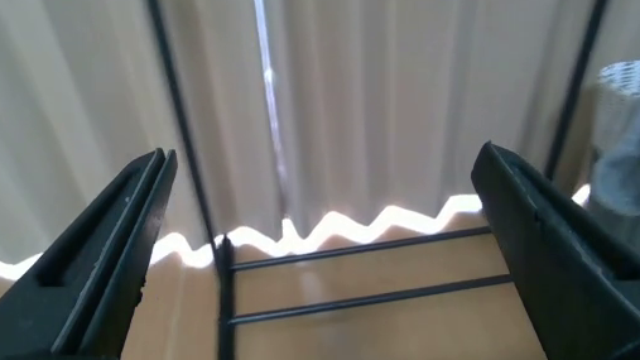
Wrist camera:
What depth does the camera see the point at 417,39 at?
A) 118 in
B) 218 in
C) 64 in
D) 34 in
D)
What depth does the camera see the point at 467,255 at?
A) 114 in
B) 69 in
C) 26 in
D) 42 in
D)
What depth does the camera see the point at 181,3 at?
A) 31 in
B) 15 in
A)
What depth does the camera see the point at 369,168 at?
A) 41 in
B) 28 in
A)
What depth does the camera see the point at 253,181 at?
A) 17 in
B) 26 in
C) 40 in
C)
What depth does the camera see the point at 44,82 at?
A) 33 in
B) 21 in
A)
Range to the point at 181,305?
A) 39 in
B) 69 in
A)
